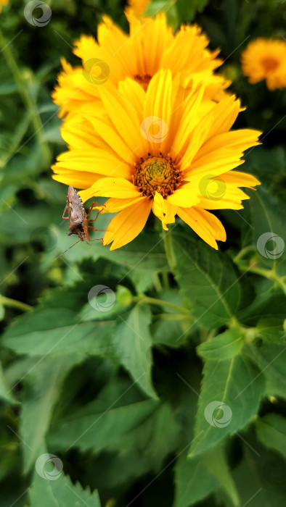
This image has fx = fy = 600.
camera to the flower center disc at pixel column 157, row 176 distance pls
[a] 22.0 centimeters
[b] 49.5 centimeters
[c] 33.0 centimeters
[a] 22.0 centimeters
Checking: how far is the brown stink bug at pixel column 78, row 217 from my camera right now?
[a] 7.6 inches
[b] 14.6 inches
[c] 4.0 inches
[a] 7.6 inches
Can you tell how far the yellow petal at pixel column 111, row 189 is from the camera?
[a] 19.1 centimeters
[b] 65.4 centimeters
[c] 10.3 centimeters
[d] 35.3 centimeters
[a] 19.1 centimeters
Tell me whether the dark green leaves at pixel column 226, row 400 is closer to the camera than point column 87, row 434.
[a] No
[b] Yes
[b] Yes
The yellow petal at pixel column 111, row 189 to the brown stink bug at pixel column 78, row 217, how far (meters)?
0.014 meters
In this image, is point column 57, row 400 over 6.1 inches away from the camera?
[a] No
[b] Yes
[b] Yes
